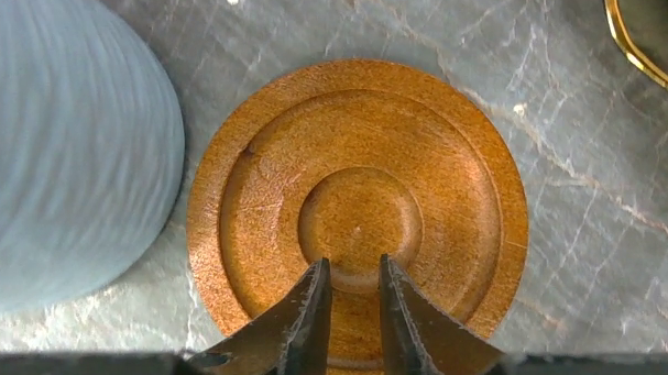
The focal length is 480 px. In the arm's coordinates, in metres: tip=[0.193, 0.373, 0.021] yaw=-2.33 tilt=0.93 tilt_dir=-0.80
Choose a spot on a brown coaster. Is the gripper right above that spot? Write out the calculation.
Brown coaster: pixel (357, 169)
Where the gripper would land: (353, 267)
Offset right in the image ≈ 0.002 m
Offset up in the image ≈ 0.032 m
Image right, in the arm's axes = (cos(yaw), sin(yaw)) = (cos(-2.33), sin(-2.33)) = (-0.688, -0.725)
Image up, in the arm's axes = (-sin(yaw), cos(yaw)) = (0.725, -0.688)
Move = offset right · image right + offset up · image up = 0.002 · (-0.688, -0.725) + 0.032 · (0.725, -0.688) = (0.022, -0.023) m
Target = tip + move = (0.193, 0.373) + (0.022, -0.023) = (0.215, 0.350) m
Length of the move = √(0.022² + (-0.023)²) = 0.032 m
Lined up (within 0.02 m)? 0.032 ≥ 0.02, so no
